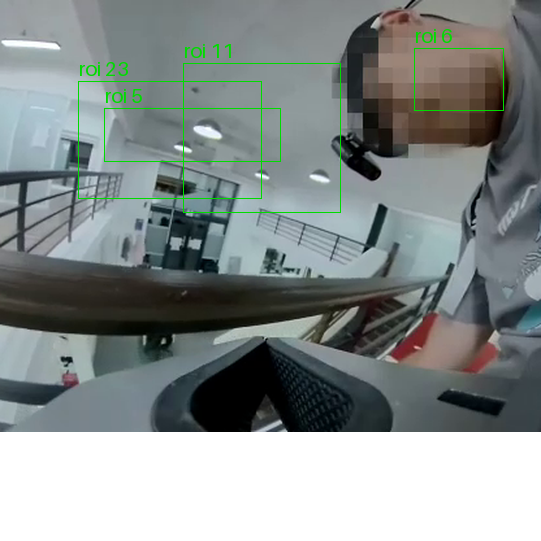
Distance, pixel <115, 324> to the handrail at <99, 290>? 0.05 metres.
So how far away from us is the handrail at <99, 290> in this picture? 0.18 metres.
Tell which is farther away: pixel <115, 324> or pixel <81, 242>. Pixel <81, 242>.
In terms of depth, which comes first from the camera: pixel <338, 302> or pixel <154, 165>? Pixel <338, 302>.
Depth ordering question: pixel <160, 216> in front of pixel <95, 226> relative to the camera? No.
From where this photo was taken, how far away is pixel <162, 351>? 3.71 metres.
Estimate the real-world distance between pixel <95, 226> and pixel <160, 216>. 5.20 metres.
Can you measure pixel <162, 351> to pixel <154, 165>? 6.48 metres.
